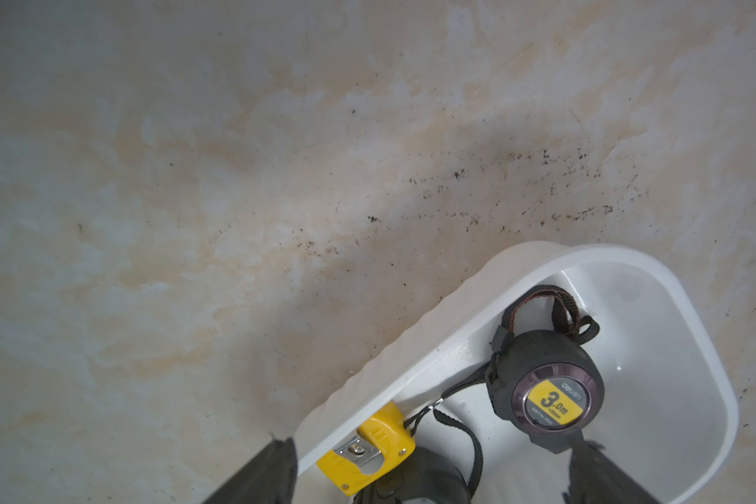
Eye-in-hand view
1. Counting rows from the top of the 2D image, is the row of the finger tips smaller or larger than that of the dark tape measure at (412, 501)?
smaller
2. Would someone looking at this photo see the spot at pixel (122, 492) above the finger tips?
no
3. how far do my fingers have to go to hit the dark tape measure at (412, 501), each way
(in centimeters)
left 0.5, down 10.9, forward 4.5
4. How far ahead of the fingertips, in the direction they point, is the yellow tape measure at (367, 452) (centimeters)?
5.7
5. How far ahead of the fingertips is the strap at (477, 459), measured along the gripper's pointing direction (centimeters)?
7.9
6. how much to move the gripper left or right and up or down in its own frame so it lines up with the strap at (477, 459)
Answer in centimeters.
right 4.2, down 12.2
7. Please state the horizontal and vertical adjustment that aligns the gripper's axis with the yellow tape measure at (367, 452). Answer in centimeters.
left 3.3, down 8.3
